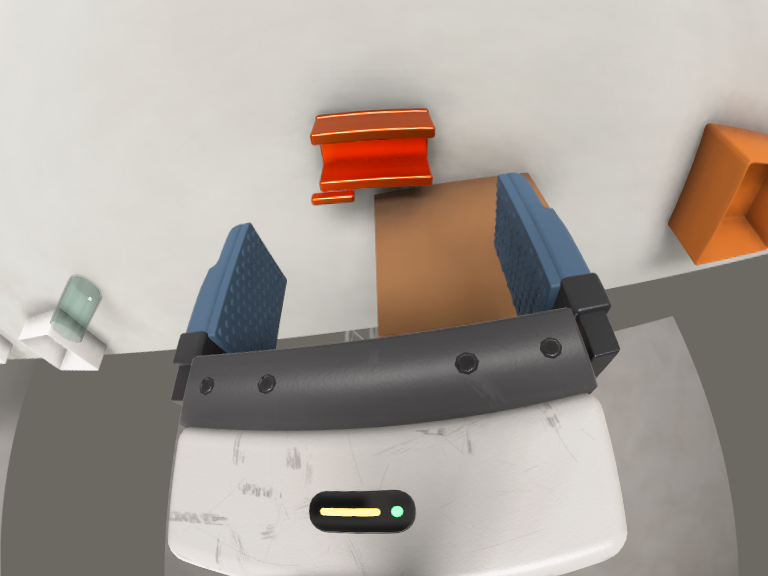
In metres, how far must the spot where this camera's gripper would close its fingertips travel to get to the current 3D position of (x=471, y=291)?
0.07

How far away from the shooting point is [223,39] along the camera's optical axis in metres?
0.14

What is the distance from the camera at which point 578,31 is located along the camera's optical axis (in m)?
0.13

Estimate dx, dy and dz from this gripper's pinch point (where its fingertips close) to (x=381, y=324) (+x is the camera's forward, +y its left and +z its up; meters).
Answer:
(0.041, -0.001, -0.041)

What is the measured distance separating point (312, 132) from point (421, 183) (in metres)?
0.07

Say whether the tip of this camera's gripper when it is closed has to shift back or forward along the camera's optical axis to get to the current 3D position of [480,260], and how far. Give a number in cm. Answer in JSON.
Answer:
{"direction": "forward", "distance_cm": 5.3}

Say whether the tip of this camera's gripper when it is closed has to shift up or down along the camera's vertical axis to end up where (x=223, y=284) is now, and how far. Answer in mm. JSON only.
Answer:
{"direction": "down", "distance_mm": 21}

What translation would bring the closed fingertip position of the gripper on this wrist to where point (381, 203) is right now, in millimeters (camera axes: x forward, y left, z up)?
(103, -1, 39)

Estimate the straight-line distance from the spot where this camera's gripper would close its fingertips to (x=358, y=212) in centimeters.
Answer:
13.1

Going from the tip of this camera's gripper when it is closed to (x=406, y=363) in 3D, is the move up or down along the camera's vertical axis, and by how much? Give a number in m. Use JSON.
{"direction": "down", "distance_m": 0.038}

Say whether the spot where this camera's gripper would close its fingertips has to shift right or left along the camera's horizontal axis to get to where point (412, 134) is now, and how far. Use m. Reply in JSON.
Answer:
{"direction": "right", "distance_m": 0.019}

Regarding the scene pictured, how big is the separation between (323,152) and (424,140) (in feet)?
0.22

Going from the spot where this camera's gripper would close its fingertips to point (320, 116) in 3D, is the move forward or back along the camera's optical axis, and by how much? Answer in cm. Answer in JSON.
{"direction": "forward", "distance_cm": 5.5}

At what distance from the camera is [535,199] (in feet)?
0.32

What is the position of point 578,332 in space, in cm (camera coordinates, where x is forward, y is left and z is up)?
(6.0, -4.1, -0.9)

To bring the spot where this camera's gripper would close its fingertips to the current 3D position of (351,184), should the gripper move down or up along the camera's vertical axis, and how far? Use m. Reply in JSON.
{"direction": "up", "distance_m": 0.042}

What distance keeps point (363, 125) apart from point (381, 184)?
4.0 centimetres

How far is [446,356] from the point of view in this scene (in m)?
0.06

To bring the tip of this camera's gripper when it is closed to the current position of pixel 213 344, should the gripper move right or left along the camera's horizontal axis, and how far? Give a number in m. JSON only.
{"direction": "left", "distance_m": 0.050}

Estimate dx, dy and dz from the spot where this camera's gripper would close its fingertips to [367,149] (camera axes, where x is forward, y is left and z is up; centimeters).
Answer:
(7.5, 0.9, 6.9)
